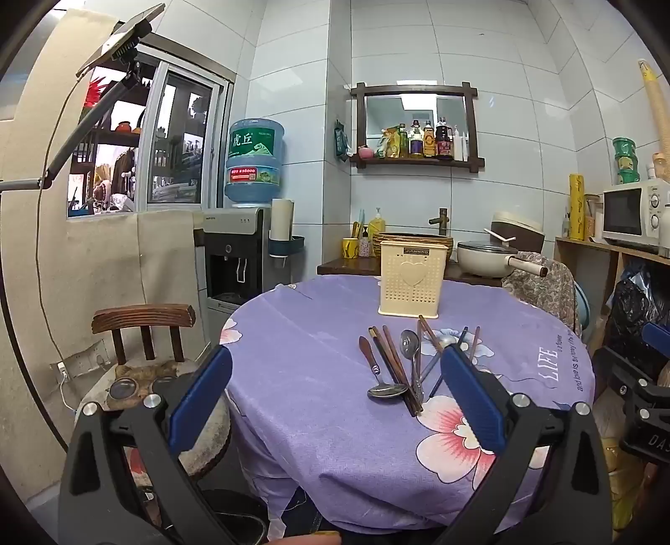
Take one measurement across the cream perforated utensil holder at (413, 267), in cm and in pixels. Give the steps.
Real span ≈ 13.0 cm
Opposite edges: (381, 277), (442, 281)
Apparent span = √((442 − 381)² + (281 − 277)²) = 61 px
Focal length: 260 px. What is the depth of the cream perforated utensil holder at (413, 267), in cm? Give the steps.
Depth = focal length × real span ÷ apparent span = 260 × 13.0 ÷ 61 = 55.4 cm
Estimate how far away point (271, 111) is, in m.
1.152
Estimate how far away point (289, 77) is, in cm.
108.0
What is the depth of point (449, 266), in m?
1.157
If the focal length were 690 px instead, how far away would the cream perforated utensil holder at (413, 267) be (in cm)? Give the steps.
Depth = focal length × real span ÷ apparent span = 690 × 13.0 ÷ 61 = 147.0 cm
